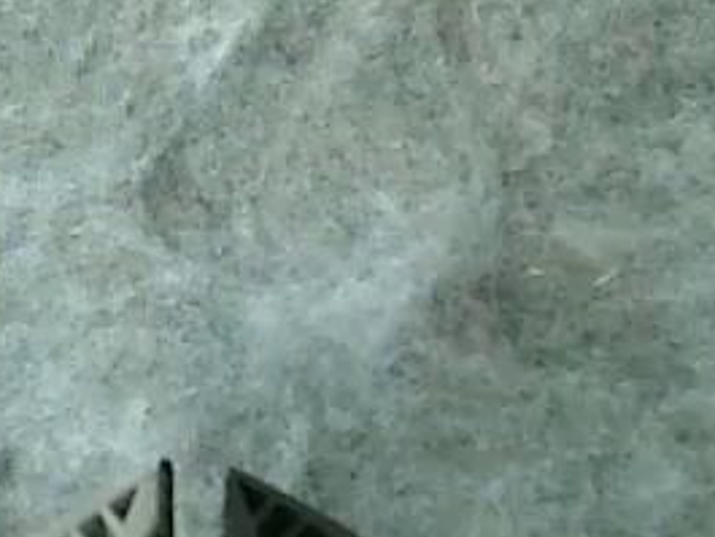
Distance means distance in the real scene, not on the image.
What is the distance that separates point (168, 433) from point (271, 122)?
41mm

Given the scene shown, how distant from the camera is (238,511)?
4.81 inches

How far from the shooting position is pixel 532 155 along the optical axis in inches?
5.94

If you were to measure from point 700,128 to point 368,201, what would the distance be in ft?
0.13

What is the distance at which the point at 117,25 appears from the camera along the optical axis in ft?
0.53

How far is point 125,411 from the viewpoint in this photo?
0.480 ft

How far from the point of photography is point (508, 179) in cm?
15.0

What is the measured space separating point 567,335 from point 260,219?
40mm

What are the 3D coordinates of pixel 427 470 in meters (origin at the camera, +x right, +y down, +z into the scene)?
(0.008, 0.024, 0.141)

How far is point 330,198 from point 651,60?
0.139ft

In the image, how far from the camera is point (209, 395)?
0.15 meters

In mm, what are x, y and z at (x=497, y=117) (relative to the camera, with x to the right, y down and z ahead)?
(17, -19, 152)

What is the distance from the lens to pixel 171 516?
4.86 inches

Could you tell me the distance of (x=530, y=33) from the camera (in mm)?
155

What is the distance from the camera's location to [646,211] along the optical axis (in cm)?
14.8

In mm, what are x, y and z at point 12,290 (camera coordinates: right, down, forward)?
(-44, 3, 152)

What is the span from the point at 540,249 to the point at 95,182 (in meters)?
0.06
